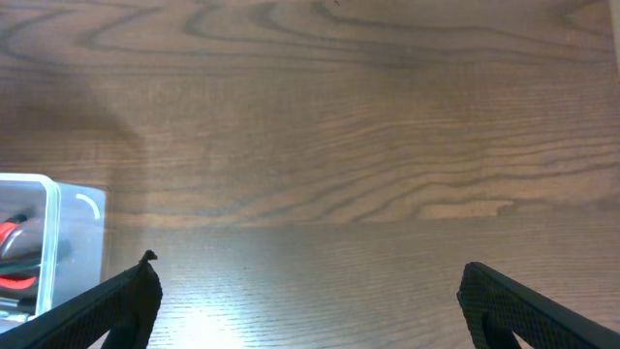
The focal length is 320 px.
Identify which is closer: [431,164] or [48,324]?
[48,324]

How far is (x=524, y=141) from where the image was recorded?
39.4 cm

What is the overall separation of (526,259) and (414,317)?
15.5cm

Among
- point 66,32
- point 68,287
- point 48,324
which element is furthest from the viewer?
point 66,32

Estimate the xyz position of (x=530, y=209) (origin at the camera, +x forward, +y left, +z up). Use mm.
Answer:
(385, -276, -45)

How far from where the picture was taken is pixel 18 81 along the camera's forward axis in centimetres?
40.0

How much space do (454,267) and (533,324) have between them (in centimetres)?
35.0

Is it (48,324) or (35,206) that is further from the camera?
(35,206)

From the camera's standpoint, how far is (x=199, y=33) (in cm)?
40.7

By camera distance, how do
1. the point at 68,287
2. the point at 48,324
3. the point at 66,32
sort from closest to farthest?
the point at 48,324 < the point at 68,287 < the point at 66,32

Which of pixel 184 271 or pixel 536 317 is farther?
pixel 184 271

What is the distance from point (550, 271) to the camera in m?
0.377

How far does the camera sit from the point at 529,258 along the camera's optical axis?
1.243 ft

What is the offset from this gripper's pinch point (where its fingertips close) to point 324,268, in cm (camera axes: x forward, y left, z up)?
(28.3, -2.0, -7.9)

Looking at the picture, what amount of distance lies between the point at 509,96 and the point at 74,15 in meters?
0.576

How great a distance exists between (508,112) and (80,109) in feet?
1.787

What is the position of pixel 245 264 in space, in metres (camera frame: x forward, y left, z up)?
(0.378, 0.074, -0.109)

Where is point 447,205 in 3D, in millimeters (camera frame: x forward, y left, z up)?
(385, -172, -39)

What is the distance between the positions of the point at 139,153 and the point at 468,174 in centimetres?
41.2

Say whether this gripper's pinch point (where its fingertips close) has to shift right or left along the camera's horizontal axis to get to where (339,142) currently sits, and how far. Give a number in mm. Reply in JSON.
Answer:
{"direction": "right", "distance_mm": 41}

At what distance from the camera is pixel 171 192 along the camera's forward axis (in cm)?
38.7

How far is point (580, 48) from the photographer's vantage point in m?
0.406

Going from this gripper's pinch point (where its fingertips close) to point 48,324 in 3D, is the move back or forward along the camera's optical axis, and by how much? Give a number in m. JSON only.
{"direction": "back", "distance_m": 0.034}

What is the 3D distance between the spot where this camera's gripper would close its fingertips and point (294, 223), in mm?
290

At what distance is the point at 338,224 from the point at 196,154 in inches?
7.72

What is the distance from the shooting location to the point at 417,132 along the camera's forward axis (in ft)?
1.294

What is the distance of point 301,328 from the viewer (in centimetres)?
37.0
